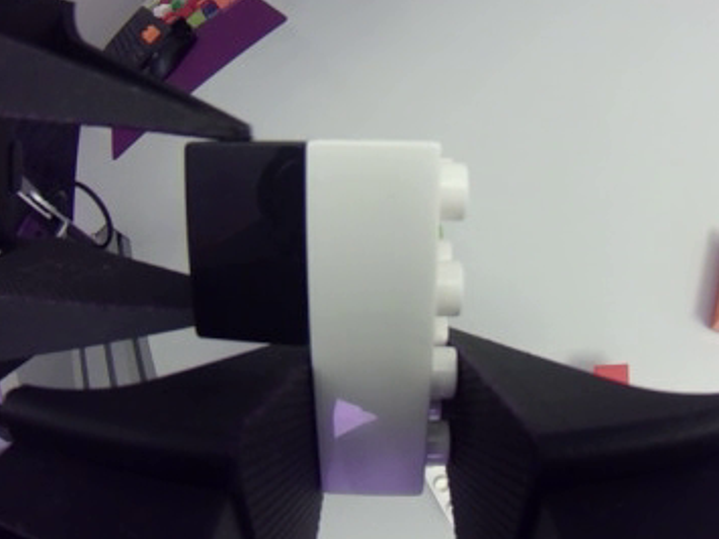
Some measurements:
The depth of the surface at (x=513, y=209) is 12.3 in.
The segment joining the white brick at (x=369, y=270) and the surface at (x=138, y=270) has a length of 2.6 in.
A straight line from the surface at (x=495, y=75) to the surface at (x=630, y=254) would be 8.4 in long.
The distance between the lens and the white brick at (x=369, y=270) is 3.0 in.
